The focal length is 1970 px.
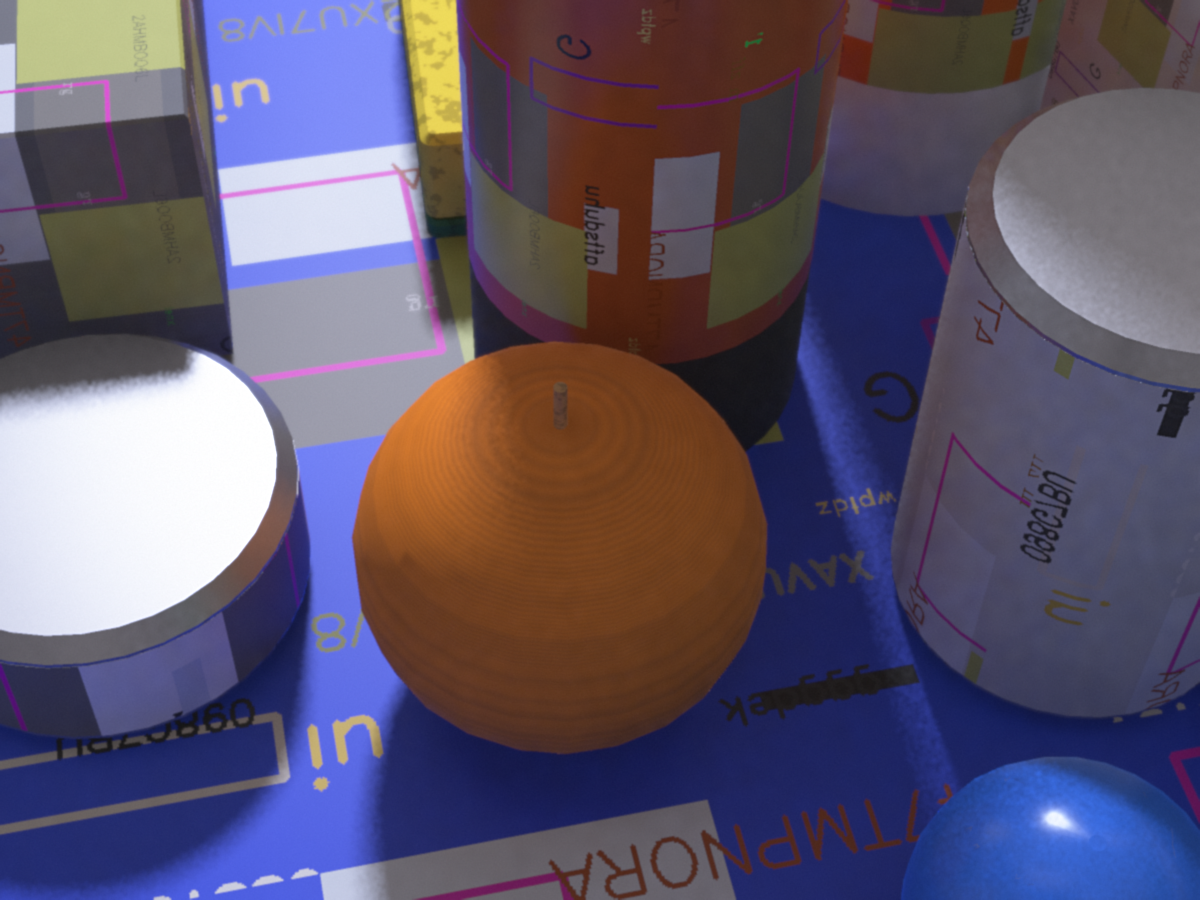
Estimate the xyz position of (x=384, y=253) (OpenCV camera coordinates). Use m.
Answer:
(-0.053, -0.049, 0.486)

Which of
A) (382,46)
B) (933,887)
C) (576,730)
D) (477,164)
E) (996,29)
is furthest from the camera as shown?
(382,46)

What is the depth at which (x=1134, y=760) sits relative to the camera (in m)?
0.40

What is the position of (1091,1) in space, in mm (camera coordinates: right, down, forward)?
(110, -100, 439)

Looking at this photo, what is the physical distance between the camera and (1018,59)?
464 mm

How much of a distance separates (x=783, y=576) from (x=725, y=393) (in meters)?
0.04

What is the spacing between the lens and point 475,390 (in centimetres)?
36.4

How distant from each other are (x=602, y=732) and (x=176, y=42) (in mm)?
176

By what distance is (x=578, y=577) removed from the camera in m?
0.34

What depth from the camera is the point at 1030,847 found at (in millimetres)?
324

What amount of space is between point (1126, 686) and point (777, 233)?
0.11 m

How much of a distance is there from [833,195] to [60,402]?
20.1 centimetres

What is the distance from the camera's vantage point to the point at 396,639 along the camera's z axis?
0.36 m

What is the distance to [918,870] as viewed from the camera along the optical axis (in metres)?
0.34

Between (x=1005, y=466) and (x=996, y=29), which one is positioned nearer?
(x=1005, y=466)

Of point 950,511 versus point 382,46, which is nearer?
point 950,511

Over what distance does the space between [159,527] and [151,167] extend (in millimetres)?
80

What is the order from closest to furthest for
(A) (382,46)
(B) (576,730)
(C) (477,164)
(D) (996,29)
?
(B) (576,730)
(C) (477,164)
(D) (996,29)
(A) (382,46)

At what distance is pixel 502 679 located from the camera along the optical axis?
1.155ft

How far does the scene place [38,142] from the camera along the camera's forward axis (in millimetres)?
404

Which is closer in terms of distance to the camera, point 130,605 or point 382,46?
point 130,605

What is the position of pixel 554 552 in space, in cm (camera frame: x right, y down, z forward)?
(-0.8, 1.8, 34.4)

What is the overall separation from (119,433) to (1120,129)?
0.20 metres
